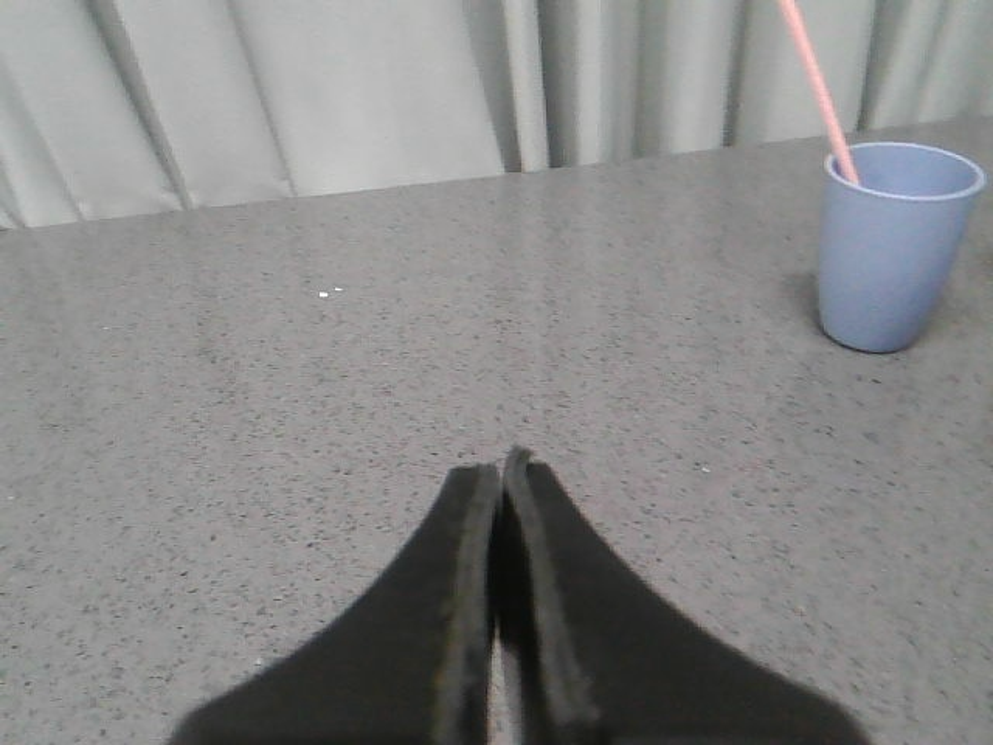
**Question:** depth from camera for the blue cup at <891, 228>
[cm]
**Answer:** Close to 40.1 cm.

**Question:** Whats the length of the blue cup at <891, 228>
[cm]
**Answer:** Roughly 12.1 cm at its longest.

